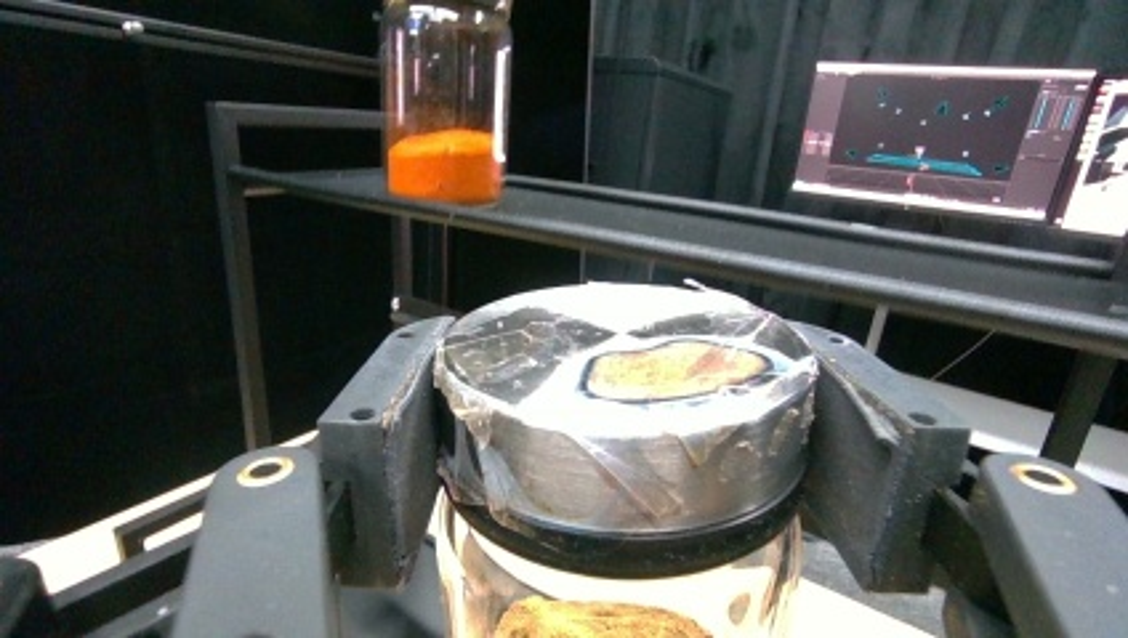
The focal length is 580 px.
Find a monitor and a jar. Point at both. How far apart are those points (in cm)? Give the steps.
Monitor: at (935, 139), depth ≈ 146.0 cm
Jar: at (448, 43), depth ≈ 23.1 cm
Offset in the image plane ≈ 105.0 cm
Depth offset = 146.0 - 23.1 = 122.9 cm
Total distance = √(offset in the image plane² + depth offset²) = √(105.0² + 122.9²) = 161.6 cm
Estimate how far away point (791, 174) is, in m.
1.69
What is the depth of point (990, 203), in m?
1.42
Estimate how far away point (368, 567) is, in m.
0.07
